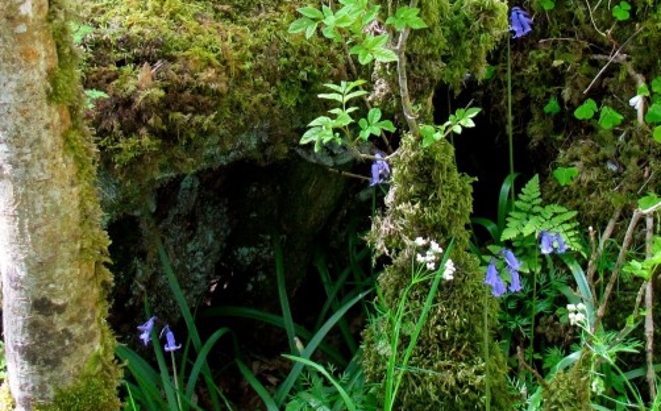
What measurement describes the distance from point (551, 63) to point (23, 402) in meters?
1.92

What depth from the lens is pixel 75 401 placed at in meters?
1.82

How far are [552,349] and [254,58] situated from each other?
3.93 feet

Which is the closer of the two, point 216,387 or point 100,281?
point 100,281

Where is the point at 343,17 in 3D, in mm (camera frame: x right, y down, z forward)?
(27, -396, 1931)

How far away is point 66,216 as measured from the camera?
1.68 m

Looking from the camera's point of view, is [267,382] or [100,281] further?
[267,382]

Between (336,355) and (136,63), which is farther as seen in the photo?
(336,355)

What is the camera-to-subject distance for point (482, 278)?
7.78 feet

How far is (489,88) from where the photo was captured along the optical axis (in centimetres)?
304

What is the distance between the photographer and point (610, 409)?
102 inches

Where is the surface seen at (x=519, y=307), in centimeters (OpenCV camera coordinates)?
(59, 32, 284)

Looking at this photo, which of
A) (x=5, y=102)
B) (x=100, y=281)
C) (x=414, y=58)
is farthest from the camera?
(x=414, y=58)

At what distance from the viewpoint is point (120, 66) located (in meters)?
2.41

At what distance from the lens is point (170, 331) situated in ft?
8.78

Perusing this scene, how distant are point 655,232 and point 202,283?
141 cm

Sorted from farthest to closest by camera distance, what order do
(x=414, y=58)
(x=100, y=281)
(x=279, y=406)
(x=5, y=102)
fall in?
(x=279, y=406)
(x=414, y=58)
(x=100, y=281)
(x=5, y=102)

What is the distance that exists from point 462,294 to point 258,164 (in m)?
0.80

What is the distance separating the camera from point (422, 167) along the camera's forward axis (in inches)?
88.9

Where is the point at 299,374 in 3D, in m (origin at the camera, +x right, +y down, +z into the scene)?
(-0.09, 0.52, 2.82)

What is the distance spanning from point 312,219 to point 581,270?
2.92 ft

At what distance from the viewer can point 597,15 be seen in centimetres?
288

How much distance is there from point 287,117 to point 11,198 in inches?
42.4
